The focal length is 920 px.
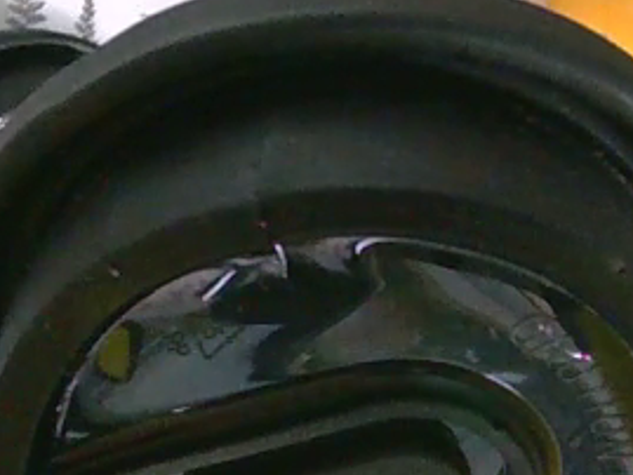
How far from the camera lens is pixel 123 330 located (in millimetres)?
76

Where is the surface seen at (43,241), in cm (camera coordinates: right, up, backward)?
(-2.4, 0.0, -8.1)

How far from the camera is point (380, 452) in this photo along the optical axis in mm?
80

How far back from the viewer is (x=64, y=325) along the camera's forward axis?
7.4 centimetres

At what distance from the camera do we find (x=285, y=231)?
0.070 m

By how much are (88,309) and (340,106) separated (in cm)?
2.6

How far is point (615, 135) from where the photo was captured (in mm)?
80

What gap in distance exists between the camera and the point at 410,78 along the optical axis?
0.077m

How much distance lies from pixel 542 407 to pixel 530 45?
0.031m

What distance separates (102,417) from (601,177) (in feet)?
0.156

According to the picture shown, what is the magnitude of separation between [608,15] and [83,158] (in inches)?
5.93

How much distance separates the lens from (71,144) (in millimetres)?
80

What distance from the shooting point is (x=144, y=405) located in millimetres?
79

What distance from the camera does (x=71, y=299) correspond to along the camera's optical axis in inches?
2.87

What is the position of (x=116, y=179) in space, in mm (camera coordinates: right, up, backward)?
(-17, 5, -78)

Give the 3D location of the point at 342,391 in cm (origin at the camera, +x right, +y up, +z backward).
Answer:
(0.2, -1.3, -7.7)

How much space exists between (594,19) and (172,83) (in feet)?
0.483
